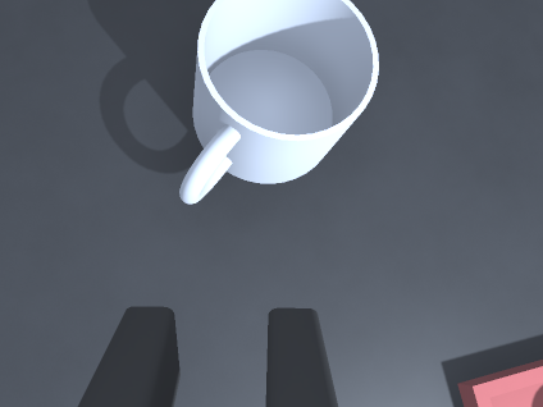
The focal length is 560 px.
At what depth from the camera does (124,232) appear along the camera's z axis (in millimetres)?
310

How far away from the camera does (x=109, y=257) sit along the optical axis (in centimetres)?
30.6

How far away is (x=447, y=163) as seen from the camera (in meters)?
0.351

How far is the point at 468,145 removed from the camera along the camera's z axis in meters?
0.356

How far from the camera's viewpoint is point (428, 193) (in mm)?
344

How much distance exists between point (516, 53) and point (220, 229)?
23.5 centimetres

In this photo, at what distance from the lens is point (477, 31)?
37.6cm

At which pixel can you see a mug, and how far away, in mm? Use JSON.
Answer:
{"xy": [277, 79], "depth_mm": 340}

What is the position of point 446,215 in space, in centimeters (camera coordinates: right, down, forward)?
(10.7, 0.7, 34.3)

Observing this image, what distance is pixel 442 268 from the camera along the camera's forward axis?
33.5 centimetres

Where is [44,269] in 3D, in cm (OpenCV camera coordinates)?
(-12.0, 3.5, 29.9)

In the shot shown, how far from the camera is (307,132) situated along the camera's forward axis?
1.102 feet
